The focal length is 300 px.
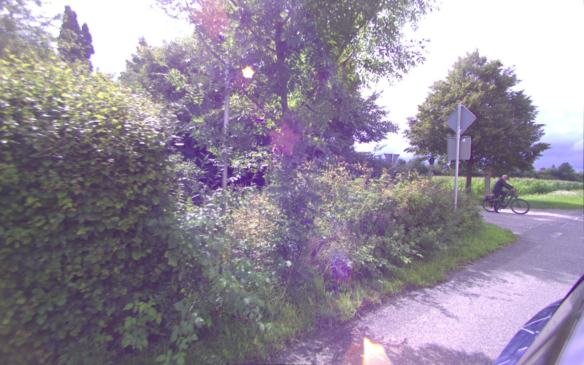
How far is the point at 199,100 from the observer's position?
4.20 meters

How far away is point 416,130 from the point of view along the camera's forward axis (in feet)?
72.2

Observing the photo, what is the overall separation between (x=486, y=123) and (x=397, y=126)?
10.8m

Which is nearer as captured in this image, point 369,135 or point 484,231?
point 484,231

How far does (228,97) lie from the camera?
11.8 ft

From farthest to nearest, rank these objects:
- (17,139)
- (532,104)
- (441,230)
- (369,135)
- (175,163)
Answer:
(532,104) > (369,135) > (441,230) > (175,163) > (17,139)

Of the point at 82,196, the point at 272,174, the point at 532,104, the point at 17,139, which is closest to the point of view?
the point at 17,139

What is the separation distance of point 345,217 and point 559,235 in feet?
24.4

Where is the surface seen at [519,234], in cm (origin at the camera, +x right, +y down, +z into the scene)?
(627, 146, 819)

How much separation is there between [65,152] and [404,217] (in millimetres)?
5249

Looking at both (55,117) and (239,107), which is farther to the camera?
(239,107)

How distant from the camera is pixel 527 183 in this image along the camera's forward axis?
3523 cm

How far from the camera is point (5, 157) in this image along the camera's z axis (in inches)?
76.8

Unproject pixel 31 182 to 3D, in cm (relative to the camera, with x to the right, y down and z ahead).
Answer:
(-175, 3, 206)

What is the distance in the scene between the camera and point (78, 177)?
7.21 ft

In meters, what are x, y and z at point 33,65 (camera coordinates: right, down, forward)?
(-2.08, -0.89, 2.47)

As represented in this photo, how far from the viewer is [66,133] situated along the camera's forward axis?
2213 millimetres

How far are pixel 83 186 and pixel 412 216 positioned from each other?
5.07 m

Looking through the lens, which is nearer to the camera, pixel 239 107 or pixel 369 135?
pixel 239 107

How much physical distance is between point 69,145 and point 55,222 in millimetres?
524

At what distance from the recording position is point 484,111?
19.4 meters

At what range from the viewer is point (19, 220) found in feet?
6.63

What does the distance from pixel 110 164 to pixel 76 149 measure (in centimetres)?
24
